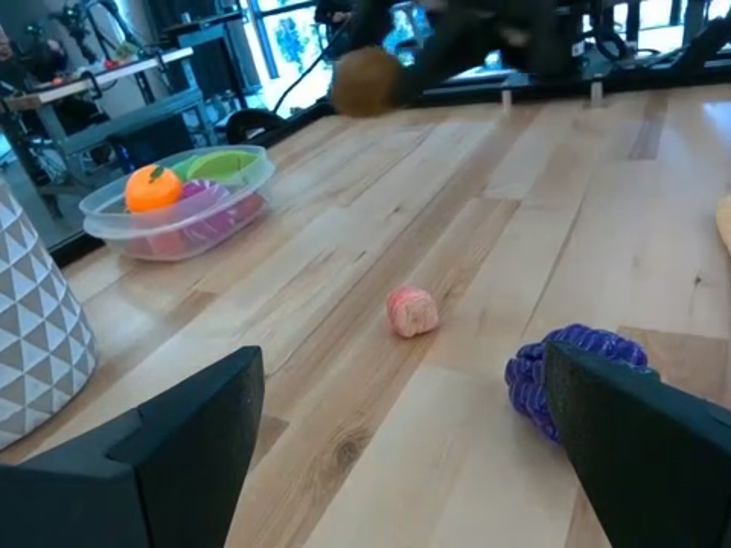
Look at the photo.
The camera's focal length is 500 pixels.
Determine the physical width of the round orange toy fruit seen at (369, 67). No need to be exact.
4 cm
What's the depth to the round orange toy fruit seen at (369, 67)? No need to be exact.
33 cm
